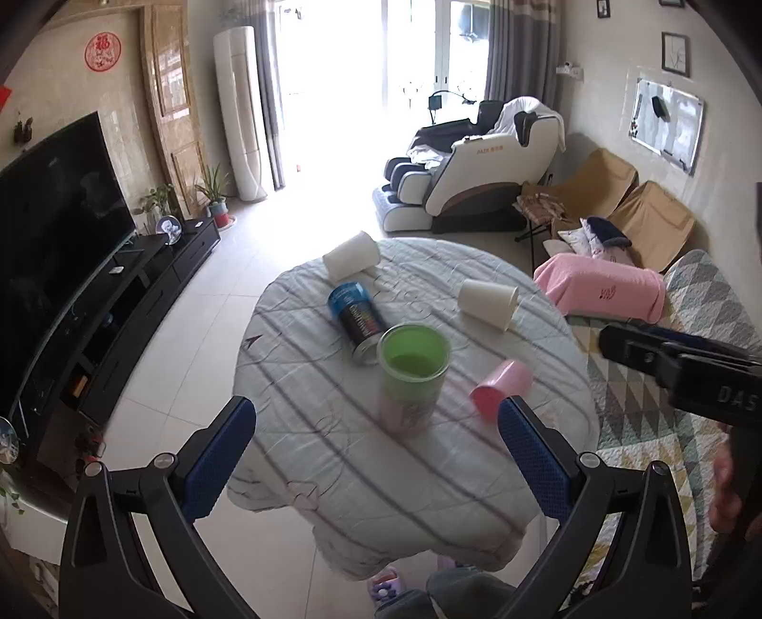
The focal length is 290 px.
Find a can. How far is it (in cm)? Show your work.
Position in the image: (350, 304)
Endpoints: (343, 330), (378, 313)
Apparent size = sqrt((378 - 343)^2 + (330 - 313)^2) = 39 px
Physical size ≈ 5.3 cm
Distance from the camera = focal length * physical size / apparent size = 290 * 5.3 / 39 = 39.4 cm
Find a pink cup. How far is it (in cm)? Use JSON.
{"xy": [512, 377], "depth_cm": 32.2}
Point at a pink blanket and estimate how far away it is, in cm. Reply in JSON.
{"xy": [583, 286], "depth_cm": 82.1}
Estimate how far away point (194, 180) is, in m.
1.860
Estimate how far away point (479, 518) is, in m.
0.256
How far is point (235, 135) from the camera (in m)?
2.029
